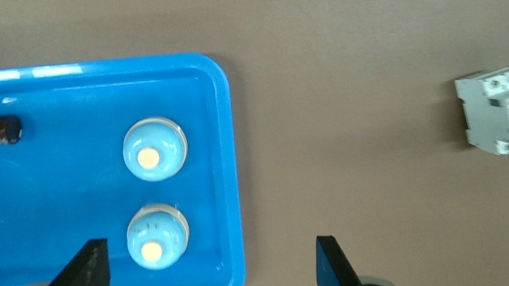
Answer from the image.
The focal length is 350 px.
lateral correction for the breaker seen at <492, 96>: right
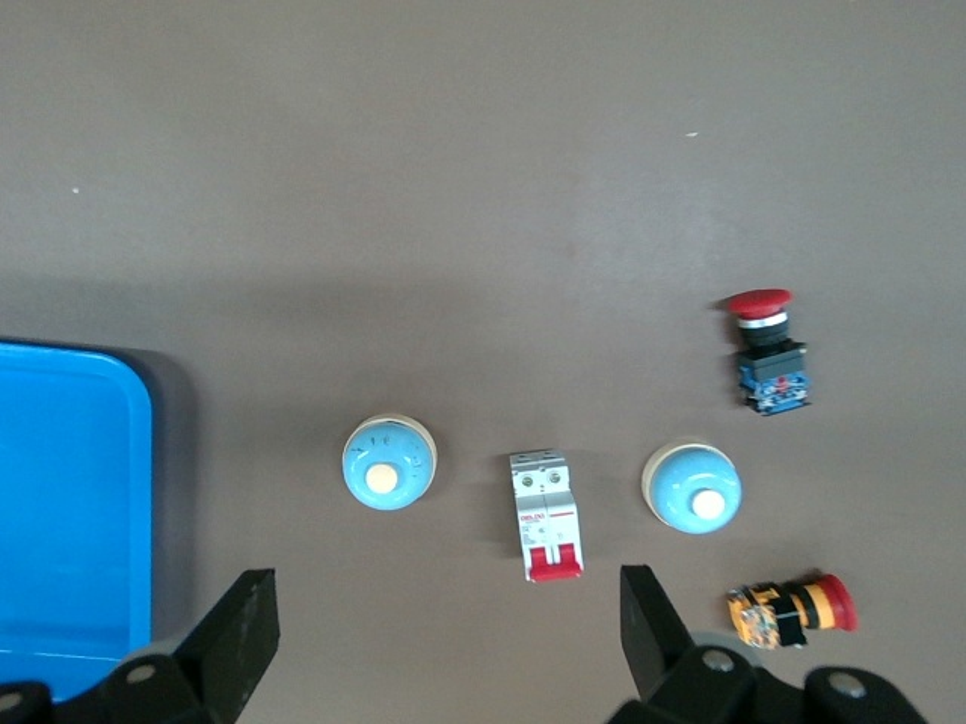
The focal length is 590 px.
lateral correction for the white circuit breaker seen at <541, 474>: right
